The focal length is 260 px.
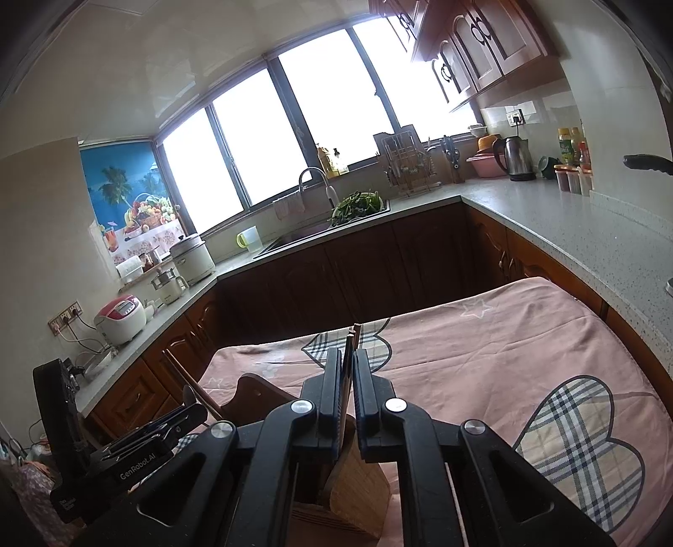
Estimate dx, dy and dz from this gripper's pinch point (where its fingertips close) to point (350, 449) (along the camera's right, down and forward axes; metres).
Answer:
(0.004, 0.070, 0.019)

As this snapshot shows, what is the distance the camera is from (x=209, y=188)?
2003 millimetres

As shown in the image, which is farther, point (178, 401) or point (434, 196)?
point (434, 196)

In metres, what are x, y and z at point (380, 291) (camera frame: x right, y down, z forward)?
(0.199, 0.016, 1.359)

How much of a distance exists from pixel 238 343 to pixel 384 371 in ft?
4.421

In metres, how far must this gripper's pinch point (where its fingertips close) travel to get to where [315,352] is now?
0.385

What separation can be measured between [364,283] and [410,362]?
97.6cm

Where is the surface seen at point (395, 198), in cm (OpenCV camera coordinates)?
(32.7, -55.8, 151.2)

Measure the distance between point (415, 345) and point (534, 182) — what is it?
1056 mm

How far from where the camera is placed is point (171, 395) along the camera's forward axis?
37.35 inches

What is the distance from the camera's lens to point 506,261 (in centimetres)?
73.5

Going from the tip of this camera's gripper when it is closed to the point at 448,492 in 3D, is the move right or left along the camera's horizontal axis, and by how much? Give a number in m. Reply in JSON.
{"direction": "right", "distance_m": 0.022}

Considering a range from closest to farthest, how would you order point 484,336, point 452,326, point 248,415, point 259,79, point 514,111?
1. point 248,415
2. point 484,336
3. point 452,326
4. point 514,111
5. point 259,79

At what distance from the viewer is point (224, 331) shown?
1.422 metres

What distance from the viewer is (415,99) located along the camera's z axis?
1.466m

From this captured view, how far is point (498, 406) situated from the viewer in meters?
0.249

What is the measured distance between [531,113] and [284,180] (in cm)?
179.3

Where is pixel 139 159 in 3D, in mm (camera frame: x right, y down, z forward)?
(-1836, -1167, 1577)

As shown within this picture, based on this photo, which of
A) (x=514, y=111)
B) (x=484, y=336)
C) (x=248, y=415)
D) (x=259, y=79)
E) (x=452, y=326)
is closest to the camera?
(x=248, y=415)

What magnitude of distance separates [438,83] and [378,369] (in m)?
1.775

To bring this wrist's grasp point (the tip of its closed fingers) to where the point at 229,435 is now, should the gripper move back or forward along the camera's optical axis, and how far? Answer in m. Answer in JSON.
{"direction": "back", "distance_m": 0.070}

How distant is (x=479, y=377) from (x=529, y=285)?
0.238 m

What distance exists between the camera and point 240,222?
74.92 inches

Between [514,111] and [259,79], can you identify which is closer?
[514,111]

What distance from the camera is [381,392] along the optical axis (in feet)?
0.281

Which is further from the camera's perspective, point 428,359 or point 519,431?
point 428,359

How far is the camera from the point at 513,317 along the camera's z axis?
36.2 cm
